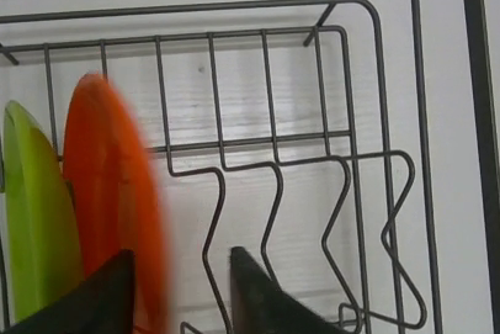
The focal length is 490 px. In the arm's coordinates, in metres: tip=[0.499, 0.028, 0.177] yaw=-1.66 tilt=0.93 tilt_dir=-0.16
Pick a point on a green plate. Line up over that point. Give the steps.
Green plate: at (37, 217)
Spot straight below the gripper: (171, 240)
Gap right in the image ≈ -0.045 m
Gap up in the image ≈ 0.013 m
Image right, in the arm's axes = (cos(yaw), sin(yaw)) = (cos(-1.66), sin(-1.66)) = (-0.089, -0.996)
Image up, in the arm's axes = (-sin(yaw), cos(yaw)) = (0.996, -0.089)
Move = gap right × image right + gap up × image up = -0.045 × (-0.089, -0.996) + 0.013 × (0.996, -0.089) = (0.017, 0.044) m
New position = tip + move = (0.499, 0.028) + (0.017, 0.044) = (0.516, 0.072) m
Distance to move = √(0.017² + 0.044²) = 0.047 m
Lined up already (within 0.02 m)? 0.047 ≥ 0.02, so no
